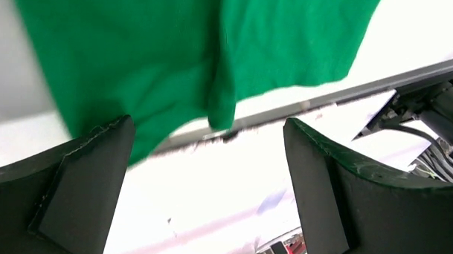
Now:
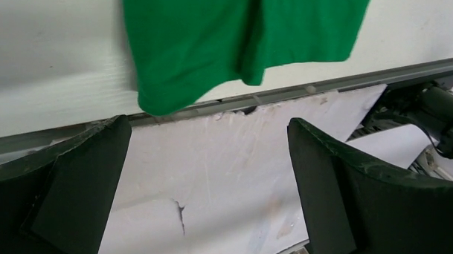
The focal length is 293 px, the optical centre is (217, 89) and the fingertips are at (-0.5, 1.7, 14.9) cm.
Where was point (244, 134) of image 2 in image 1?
[227, 157]
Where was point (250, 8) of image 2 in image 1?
[212, 44]
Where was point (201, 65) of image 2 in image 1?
[158, 110]
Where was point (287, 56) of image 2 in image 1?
[267, 84]
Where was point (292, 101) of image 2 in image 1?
[280, 120]
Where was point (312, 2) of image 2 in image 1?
[297, 24]
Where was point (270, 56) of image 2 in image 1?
[244, 89]
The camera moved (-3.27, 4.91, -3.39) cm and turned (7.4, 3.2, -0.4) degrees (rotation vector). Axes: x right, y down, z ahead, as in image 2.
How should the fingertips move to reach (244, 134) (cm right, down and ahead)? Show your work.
Match in image 1: (227, 157)
Lens distortion: small
Corrected for the turn = (227, 157) rotated by (-7.4, -3.2, 0.4) degrees = (210, 198)
Parallax in y = 198 - 134 = 64 px
Pixels from centre = 198 - 89 = 109 px
Depth = (focal length × move down - pixels from centre × move ahead) / parallax = (293 × 4.91 - 109 × (-3.39)) / 64 = (1438.63 - (-369.51)) / 64 = 1808.14 / 64 = 28.3 cm
Right of the camera = (x - centre x) × depth / focal length = (244 - 217) × 28.3 / 293 = 2.6 cm
Down from the camera = (y - centre y) × depth / focal length = (134 - 89) × 28.3 / 293 = 4.3 cm
Offset = (right, down, depth) - fingertips = (2.6, 4.3, 28.3) - (-0.5, 1.7, 14.9) = (3.1, 2.6, 13.4) cm
Between the fingers? no
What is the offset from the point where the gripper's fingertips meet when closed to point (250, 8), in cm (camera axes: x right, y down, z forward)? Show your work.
Match in image 1: (212, 44)
Lens distortion: small
Corrected for the turn = (212, 44) rotated by (-7.4, -3.2, 0.4) degrees = (196, 82)
Parallax in y = 82 - 8 = 74 px
Pixels from centre = 82 - 89 = -7 px
Depth = (focal length × move down - pixels from centre × move ahead) / parallax = (293 × 4.91 - (-7) × (-3.39)) / 74 = (1438.63 - 23.73) / 74 = 1414.9 / 74 = 19.1 cm
Right of the camera = (x - centre x) × depth / focal length = (250 - 217) × 19.1 / 293 = 2.2 cm
Down from the camera = (y - centre y) × depth / focal length = (8 - 89) × 19.1 / 293 = -5.3 cm
Offset = (right, down, depth) - fingertips = (2.2, -5.3, 19.1) - (-0.5, 1.7, 14.9) = (2.7, -7.0, 4.2) cm
Between the fingers? no
